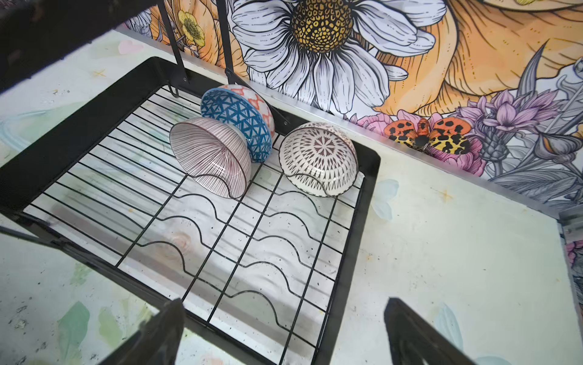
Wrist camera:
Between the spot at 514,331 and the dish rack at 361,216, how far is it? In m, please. 0.263 meters
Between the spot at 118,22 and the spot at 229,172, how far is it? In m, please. 0.220 meters
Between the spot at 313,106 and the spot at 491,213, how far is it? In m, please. 0.382 meters
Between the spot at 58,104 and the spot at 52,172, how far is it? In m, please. 0.176 meters
